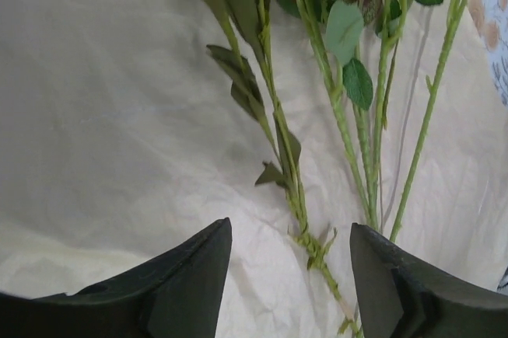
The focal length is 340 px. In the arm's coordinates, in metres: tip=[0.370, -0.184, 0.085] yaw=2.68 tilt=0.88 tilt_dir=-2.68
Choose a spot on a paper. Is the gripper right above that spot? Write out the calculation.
Paper: pixel (116, 149)
Spot straight below the gripper: (226, 202)
Offset right in the picture ~ -0.056 m
Offset up in the picture ~ 0.035 m
Picture right, in the arm's axes = (cos(yaw), sin(yaw)) = (cos(2.68), sin(2.68)) = (-0.895, 0.445)
Picture up, in the arm's axes = (-sin(yaw), cos(yaw)) = (-0.445, -0.895)
Move = offset right * picture right + offset up * picture up = -0.056 * (-0.895, 0.445) + 0.035 * (-0.445, -0.895) = (0.035, -0.056) m
Target = tip + move = (0.370, -0.184) + (0.035, -0.056) = (0.405, -0.240) m
Distance to move = sqrt(0.035**2 + (-0.056)**2) = 0.066 m
Lined up (within 0.02 m)? 0.066 >= 0.02, so no
